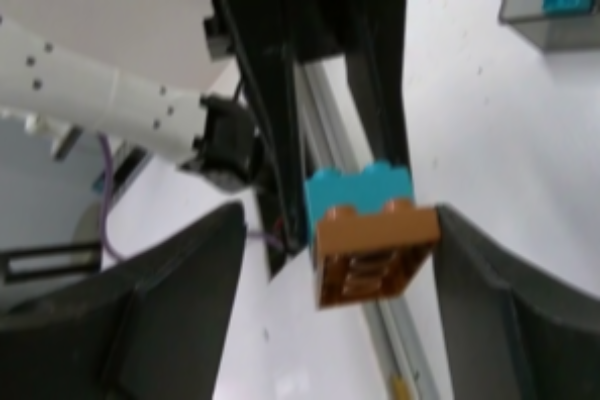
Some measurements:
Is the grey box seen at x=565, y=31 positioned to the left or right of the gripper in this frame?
right
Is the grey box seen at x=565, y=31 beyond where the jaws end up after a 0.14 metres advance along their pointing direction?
Yes
